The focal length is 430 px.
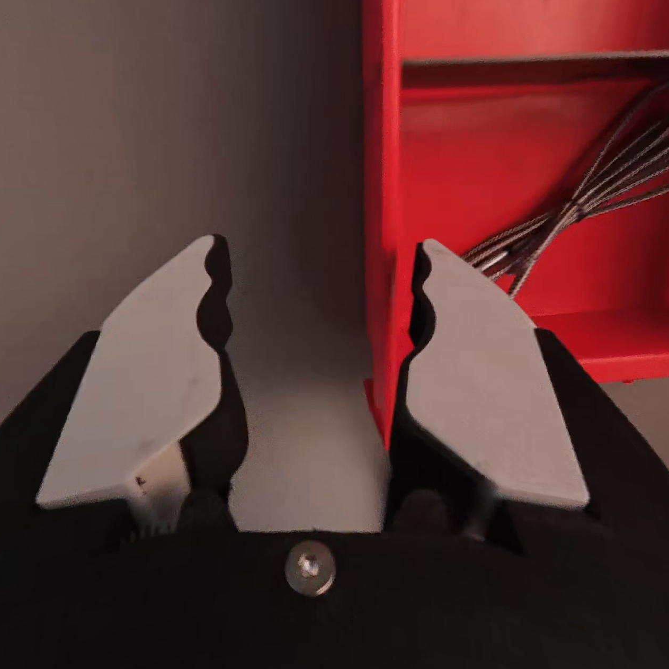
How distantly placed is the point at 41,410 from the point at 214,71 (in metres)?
0.184

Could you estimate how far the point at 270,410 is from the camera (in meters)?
0.276

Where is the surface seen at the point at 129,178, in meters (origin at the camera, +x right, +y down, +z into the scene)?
(-0.107, -0.082, 0.208)

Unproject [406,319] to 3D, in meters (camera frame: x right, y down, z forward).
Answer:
(0.041, -0.011, 0.250)

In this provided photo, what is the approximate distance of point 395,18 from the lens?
106mm

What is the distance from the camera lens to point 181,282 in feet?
0.338

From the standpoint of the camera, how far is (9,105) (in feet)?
0.614

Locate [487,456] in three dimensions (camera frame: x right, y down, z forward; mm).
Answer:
(23, 18, 70)

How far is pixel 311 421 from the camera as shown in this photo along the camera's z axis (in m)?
0.283

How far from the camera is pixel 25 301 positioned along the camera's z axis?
0.752 feet

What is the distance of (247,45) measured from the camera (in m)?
0.188

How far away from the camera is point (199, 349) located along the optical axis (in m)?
0.086

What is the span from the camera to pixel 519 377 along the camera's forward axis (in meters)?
0.082
